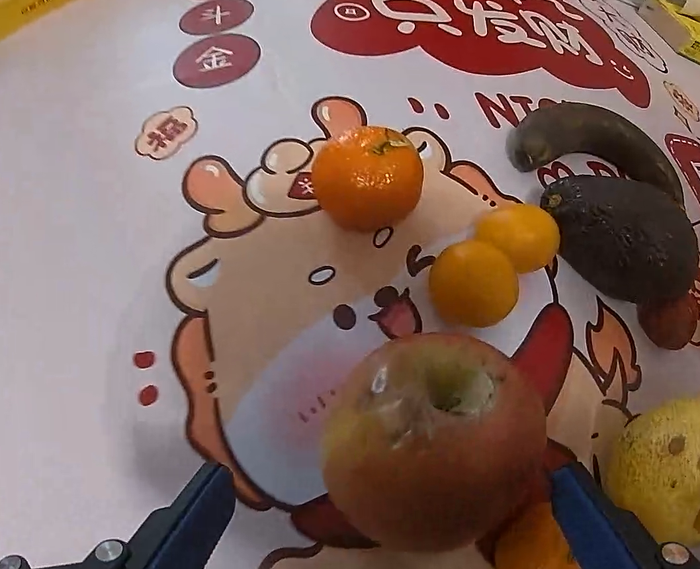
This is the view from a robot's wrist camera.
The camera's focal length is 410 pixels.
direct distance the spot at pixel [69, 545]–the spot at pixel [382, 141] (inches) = 8
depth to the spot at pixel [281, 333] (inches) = 6
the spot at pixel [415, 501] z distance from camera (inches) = 3
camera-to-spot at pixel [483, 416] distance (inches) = 4
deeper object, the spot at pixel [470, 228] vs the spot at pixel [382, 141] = spot at pixel [470, 228]
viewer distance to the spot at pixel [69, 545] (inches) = 4
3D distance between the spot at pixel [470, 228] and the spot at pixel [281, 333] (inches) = 4
